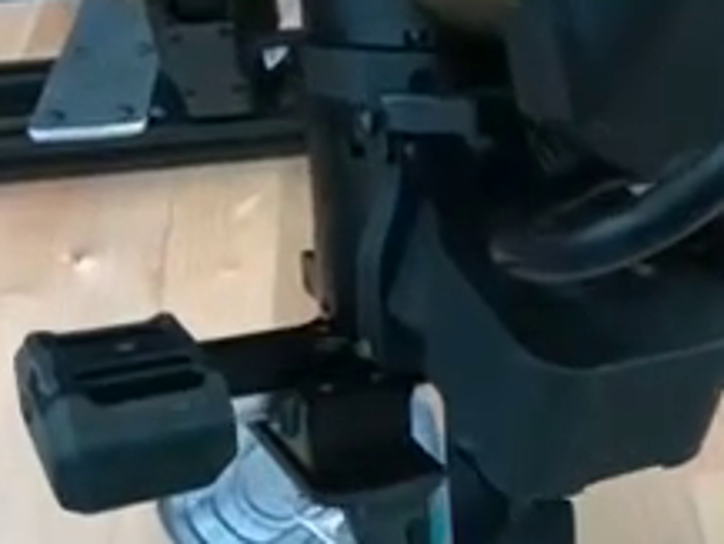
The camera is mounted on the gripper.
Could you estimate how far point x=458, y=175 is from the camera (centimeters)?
19.6 centimeters
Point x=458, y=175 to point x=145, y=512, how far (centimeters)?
21.6 centimeters
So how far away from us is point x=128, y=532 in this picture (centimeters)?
36.3 centimeters
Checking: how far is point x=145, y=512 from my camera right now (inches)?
14.5 inches
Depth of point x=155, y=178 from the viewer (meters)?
0.511 meters
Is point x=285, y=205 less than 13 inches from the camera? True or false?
false
